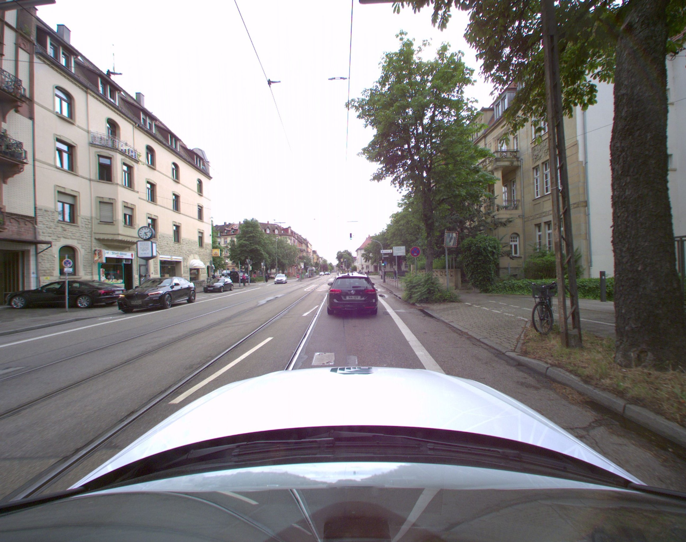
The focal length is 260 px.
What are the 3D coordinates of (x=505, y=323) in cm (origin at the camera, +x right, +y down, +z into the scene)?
(435, 146, 709)

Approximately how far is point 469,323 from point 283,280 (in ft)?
114

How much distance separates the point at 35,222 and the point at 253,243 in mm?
38043

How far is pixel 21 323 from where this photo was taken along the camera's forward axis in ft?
31.4

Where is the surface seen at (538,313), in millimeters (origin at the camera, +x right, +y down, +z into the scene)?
(4128, 950, 5569)

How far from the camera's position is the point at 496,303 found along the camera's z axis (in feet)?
33.9

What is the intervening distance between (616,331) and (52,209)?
85.5 feet

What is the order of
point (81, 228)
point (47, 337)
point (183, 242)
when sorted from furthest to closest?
point (183, 242)
point (81, 228)
point (47, 337)

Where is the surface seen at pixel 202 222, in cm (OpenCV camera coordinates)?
(-1937, -623, 3420)

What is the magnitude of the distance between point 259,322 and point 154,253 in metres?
15.8

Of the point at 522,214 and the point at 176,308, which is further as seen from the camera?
the point at 522,214

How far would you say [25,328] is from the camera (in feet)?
29.3

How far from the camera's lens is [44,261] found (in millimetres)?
15643

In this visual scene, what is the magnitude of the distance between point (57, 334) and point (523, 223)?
2523 cm

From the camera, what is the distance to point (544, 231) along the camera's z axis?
17.5m

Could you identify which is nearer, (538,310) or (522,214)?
(538,310)

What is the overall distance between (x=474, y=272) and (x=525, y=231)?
26.9ft

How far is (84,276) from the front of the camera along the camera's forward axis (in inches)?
712

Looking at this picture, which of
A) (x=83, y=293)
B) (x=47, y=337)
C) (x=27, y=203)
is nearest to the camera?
(x=47, y=337)

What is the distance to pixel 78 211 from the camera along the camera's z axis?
17.8 m

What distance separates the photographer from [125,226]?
798 inches

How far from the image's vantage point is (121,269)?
22.4m

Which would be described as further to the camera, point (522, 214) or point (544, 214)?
point (522, 214)
